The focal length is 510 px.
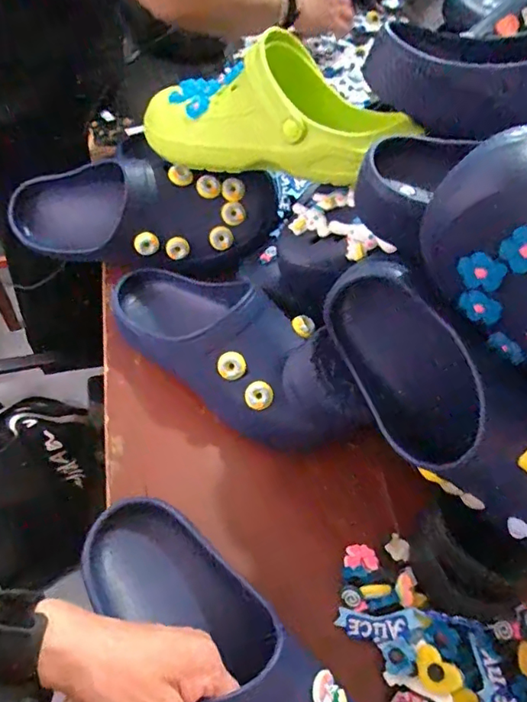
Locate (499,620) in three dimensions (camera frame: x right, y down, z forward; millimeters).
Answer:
(184, 210, 399)

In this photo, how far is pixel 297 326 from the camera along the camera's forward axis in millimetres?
473

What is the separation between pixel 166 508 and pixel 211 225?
0.292 metres

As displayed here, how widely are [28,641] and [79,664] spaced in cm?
3.2

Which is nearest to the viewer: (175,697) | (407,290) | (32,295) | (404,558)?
(175,697)

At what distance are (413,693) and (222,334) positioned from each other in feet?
1.018

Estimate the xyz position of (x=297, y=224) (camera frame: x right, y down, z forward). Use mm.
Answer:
(31, -116, 473)

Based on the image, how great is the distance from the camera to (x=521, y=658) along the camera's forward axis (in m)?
0.386

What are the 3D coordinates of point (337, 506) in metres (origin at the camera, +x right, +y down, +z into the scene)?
(0.065, 0.136, 0.450)

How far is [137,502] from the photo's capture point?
407mm

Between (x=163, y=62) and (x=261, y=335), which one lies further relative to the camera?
(x=163, y=62)

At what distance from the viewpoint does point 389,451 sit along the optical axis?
0.449 m

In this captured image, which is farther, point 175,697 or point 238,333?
point 238,333

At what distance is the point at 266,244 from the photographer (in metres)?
0.547

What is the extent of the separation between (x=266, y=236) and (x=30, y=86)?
1.677ft

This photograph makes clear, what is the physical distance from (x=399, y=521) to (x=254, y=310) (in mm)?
221

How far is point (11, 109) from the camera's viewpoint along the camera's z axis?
825 millimetres

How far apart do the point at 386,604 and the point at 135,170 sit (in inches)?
18.14

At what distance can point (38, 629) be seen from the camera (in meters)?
0.289

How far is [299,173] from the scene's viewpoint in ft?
1.518

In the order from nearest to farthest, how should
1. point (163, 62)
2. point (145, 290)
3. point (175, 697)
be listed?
point (175, 697) → point (145, 290) → point (163, 62)

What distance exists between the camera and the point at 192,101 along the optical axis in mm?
498

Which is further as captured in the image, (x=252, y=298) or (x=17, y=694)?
(x=252, y=298)
